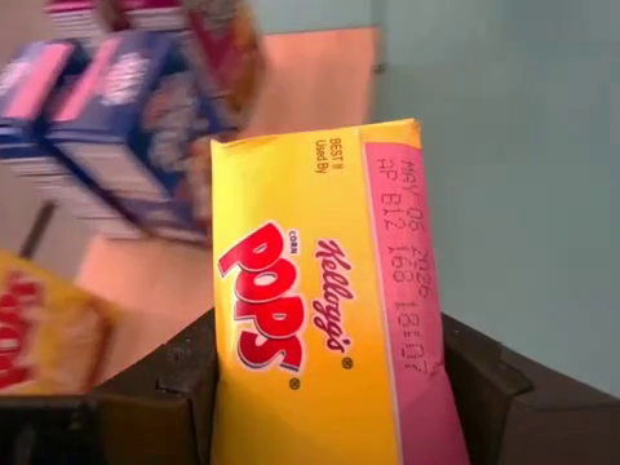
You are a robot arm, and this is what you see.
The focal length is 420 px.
The camera is separated from the surface at 5,235 by 1.588 m.
Relative to the camera, the surface at 390,98 sits at a depth of 0.374 m.
The surface at 89,194 is at a depth of 0.244 m.
The surface at 119,52 appears at a camera distance of 0.203 m.
